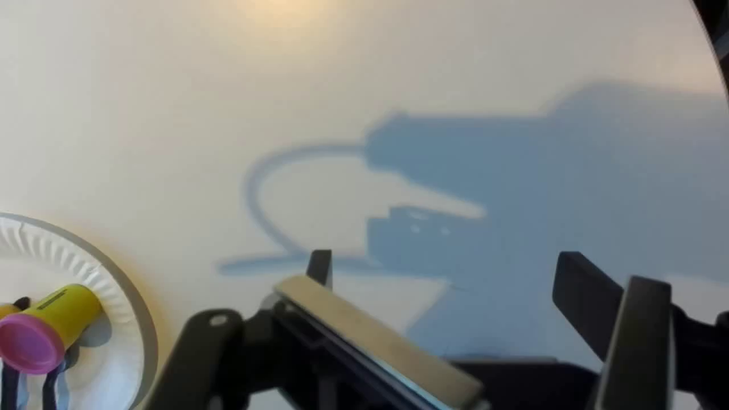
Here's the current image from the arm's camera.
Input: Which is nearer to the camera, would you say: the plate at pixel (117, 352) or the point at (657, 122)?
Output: point at (657, 122)
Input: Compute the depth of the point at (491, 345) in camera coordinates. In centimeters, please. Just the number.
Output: 36.1
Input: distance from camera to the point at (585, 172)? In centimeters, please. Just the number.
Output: 30.3
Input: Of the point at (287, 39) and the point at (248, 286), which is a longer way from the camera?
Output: point at (248, 286)
